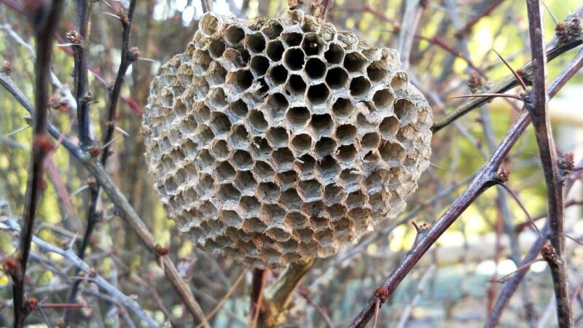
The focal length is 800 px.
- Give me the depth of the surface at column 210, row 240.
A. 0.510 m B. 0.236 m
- B
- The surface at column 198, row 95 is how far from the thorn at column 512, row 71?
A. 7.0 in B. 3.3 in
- B
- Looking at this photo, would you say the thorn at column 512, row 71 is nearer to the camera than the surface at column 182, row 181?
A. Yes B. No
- A
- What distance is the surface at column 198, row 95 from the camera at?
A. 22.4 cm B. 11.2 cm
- A
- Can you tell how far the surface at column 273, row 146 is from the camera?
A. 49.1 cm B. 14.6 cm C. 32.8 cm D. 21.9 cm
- D
